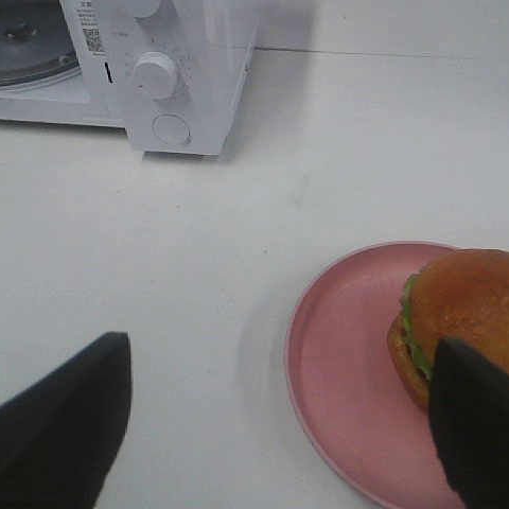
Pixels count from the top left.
Prompt: how far should the hand go to the side and up or down to be in front of the shallow pink plate at (x=345, y=392)
Say it as you would aloud.
Response: Right: four centimetres; down: sixteen centimetres

Prompt: By how much, and which way, is the round burger at (x=498, y=318) off to the side of the gripper? Say it as you would aloud.
Response: Right: twelve centimetres

Prompt: what sideways move puts the gripper in line with the white microwave at (x=175, y=74)? Say it as you would aloud.
Response: Left: nine centimetres

Prompt: Would the jaws have to travel up or down in the wrist-cam image to be aimed directly at the white microwave at (x=175, y=74)?
Response: Up

